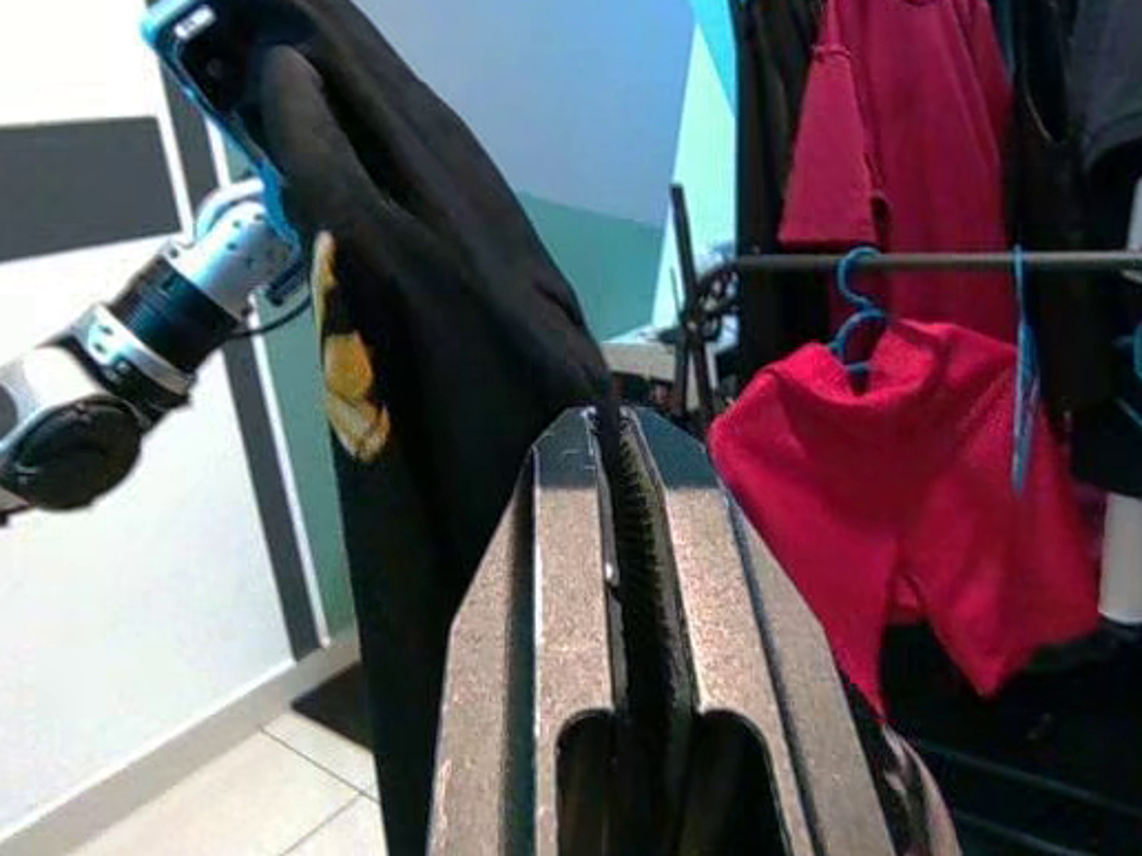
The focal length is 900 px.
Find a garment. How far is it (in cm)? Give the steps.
Location: (877, 494)
Edge pixels: (831, 352), (1023, 665)
Apparent size = sqrt((1023 - 831)**2 + (665 - 352)**2) = 367 px
True size ~ 35.8 cm
Distance from the camera = focal length * true size / apparent size = 900 * 35.8 / 367 = 87.8 cm
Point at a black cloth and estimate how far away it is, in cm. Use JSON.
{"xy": [454, 341], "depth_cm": 13.9}
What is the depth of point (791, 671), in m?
0.068
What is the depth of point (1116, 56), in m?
0.809
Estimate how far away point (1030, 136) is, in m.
0.911
